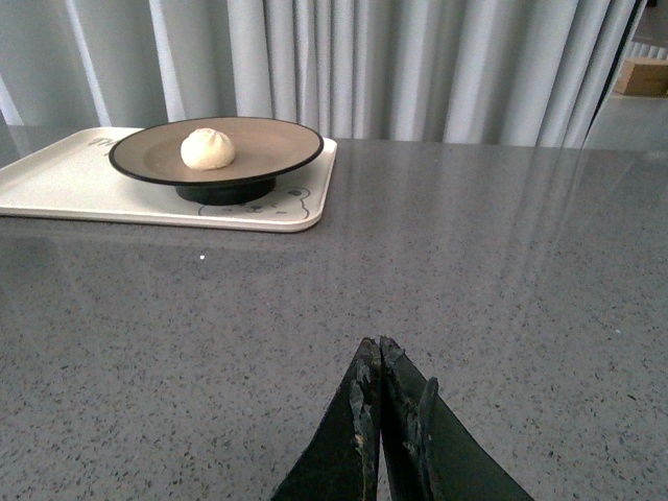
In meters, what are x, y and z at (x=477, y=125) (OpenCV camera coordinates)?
(0.228, -0.208, 0.661)

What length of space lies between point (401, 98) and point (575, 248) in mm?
374

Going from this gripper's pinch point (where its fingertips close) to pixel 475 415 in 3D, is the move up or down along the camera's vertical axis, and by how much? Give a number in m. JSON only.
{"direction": "down", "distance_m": 0.066}

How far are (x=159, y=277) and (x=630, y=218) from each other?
47.8 cm

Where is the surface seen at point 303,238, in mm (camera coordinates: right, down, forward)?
(-30, -16, 393)

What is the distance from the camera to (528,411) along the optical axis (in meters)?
0.232

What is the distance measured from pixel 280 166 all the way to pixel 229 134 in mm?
128

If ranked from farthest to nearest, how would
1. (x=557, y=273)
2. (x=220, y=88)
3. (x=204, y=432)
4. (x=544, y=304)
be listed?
(x=220, y=88), (x=557, y=273), (x=544, y=304), (x=204, y=432)

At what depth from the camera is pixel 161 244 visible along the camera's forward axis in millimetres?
378

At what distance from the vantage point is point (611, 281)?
0.343 meters

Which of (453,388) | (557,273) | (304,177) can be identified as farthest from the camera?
(304,177)

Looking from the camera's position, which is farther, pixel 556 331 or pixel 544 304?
pixel 544 304

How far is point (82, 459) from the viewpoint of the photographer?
0.202m

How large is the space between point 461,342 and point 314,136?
1.035 ft

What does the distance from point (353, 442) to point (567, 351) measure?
0.847 feet

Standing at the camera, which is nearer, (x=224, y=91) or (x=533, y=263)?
(x=533, y=263)

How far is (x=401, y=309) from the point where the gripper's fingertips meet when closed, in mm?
211

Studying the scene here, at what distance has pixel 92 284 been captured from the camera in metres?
0.324

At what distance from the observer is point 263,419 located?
223 mm

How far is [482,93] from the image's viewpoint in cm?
62.8

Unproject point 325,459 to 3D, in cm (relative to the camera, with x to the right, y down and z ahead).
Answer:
(-0.1, 3.1, 6.2)

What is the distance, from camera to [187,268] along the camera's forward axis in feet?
1.135

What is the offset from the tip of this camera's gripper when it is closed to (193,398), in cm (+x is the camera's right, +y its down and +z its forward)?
(-8.8, 5.8, 13.4)

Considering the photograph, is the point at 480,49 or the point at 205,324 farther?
the point at 480,49

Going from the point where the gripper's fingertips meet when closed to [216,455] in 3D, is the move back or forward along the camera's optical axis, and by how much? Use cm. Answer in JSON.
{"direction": "forward", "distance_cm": 10.4}

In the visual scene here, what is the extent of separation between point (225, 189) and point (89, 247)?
0.137m

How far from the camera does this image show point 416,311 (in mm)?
305
